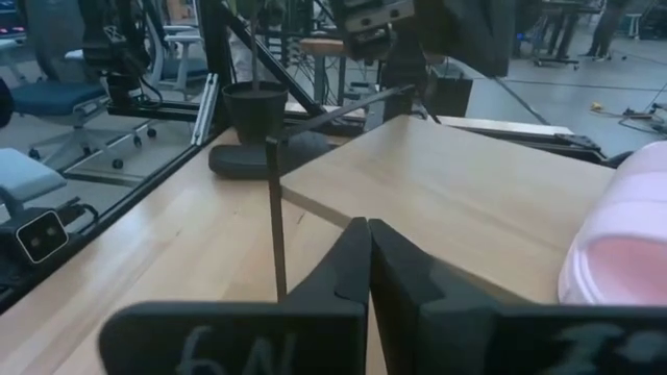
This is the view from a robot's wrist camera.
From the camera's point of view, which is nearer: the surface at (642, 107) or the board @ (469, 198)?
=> The board @ (469, 198)
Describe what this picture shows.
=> A black gripper is held over a light wooden tabletop with a raised wooden board, a pink cylindrical object at the right, a dark plant pot and a thin dark bent bar, with office chairs and equipment in the background.
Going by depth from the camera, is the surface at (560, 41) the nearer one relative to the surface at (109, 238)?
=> No
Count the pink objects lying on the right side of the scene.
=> One
